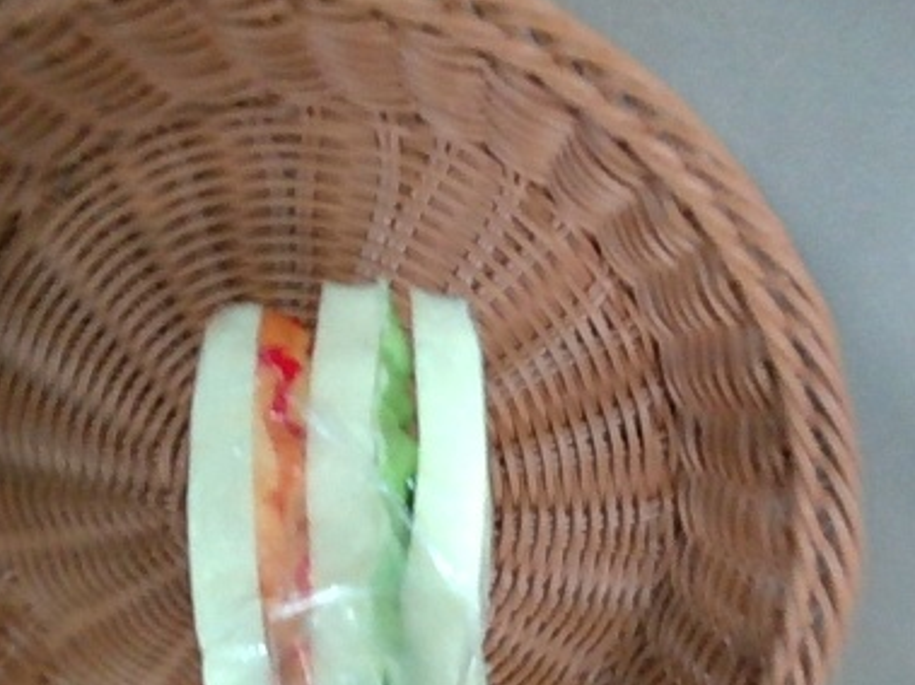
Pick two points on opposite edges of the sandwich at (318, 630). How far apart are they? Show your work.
True span ~ 4.0 cm
Endpoints: (198, 637), (484, 621)
Span in the image = sqrt((484 - 198)**2 + (637 - 621)**2) = 286 px
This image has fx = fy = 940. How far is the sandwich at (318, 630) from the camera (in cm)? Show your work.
Distance from the camera = focal length * true span / span in the image = 940 * 4.0 / 286 = 13.1 cm
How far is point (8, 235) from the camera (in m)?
0.258
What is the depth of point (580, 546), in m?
0.271
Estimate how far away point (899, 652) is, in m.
0.293
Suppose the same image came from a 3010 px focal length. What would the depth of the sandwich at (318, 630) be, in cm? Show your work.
Distance from the camera = focal length * true span / span in the image = 3010 * 4.0 / 286 = 42.1 cm
